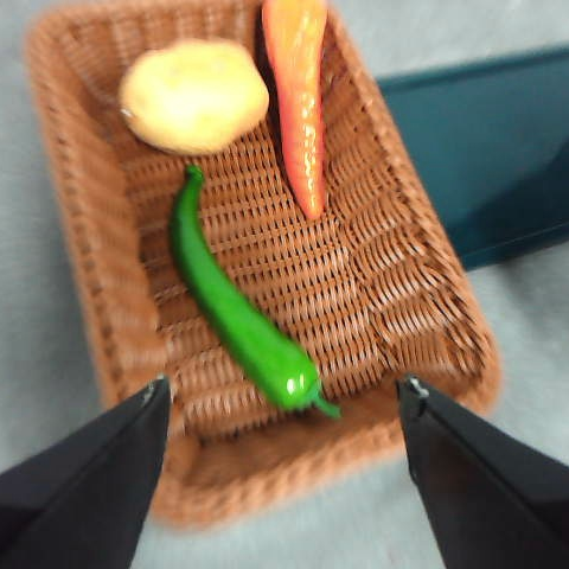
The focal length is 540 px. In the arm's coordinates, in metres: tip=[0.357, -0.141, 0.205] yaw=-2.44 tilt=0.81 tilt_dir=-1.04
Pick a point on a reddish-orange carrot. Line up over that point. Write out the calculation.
Reddish-orange carrot: pixel (299, 89)
Going straight down, the gripper lands at: (236, 463)
Gap right in the image ≈ 0.030 m
Gap up in the image ≈ 0.217 m
Image right, in the arm's axes = (cos(yaw), sin(yaw)) = (cos(-2.44), sin(-2.44)) = (-0.764, -0.645)
Image up, in the arm's axes = (-sin(yaw), cos(yaw)) = (0.645, -0.764)
Move = gap right * image right + gap up * image up = 0.030 * (-0.764, -0.645) + 0.217 * (0.645, -0.764) = (0.117, -0.185) m
Goal = tip + move = (0.357, -0.141) + (0.117, -0.185) = (0.474, -0.326) m
Distance to move = sqrt(0.117^2 + (-0.185)^2) = 0.219 m
Lined up to begin with (within 0.02 m)? 0.219 >= 0.02, so no
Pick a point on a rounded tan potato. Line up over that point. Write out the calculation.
Rounded tan potato: pixel (193, 96)
Going straight down, the gripper lands at: (236, 463)
Gap right in the image ≈ -0.032 m
Gap up in the image ≈ 0.192 m
Image right, in the arm's axes = (cos(yaw), sin(yaw)) = (cos(-2.44), sin(-2.44)) = (-0.764, -0.645)
Image up, in the arm's axes = (-sin(yaw), cos(yaw)) = (0.645, -0.764)
Move = gap right * image right + gap up * image up = -0.032 * (-0.764, -0.645) + 0.192 * (0.645, -0.764) = (0.148, -0.126) m
Goal = tip + move = (0.357, -0.141) + (0.148, -0.126) = (0.505, -0.267) m
Distance to move = sqrt(0.148^2 + (-0.126)^2) = 0.194 m
Lined up to begin with (within 0.02 m)? 0.194 >= 0.02, so no
